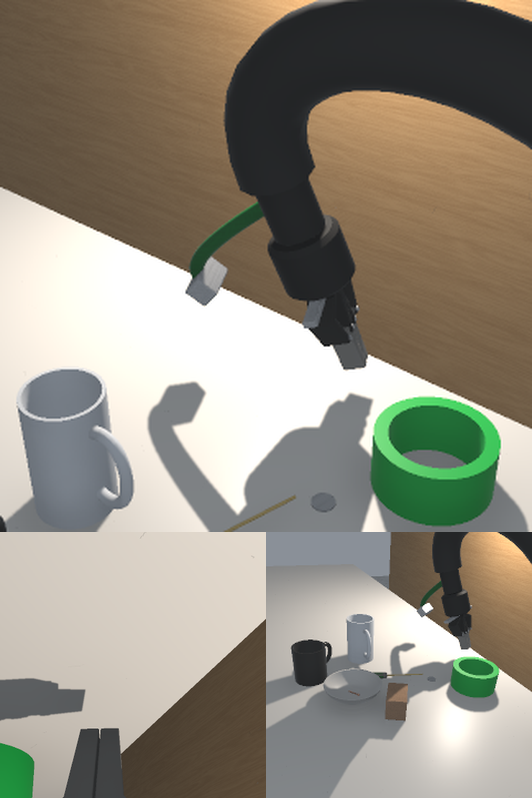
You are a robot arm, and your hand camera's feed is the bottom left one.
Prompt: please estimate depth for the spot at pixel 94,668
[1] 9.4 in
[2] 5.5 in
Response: 2

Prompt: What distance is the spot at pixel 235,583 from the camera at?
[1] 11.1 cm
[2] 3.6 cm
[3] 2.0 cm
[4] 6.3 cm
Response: 1

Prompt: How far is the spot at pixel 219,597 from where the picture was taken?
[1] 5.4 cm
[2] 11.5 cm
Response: 2

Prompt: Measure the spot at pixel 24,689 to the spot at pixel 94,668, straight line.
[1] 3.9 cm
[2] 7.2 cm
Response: 1

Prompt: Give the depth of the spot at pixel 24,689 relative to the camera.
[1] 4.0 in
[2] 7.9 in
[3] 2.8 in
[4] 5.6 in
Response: 4

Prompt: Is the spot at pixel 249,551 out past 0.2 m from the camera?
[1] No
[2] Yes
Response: 1

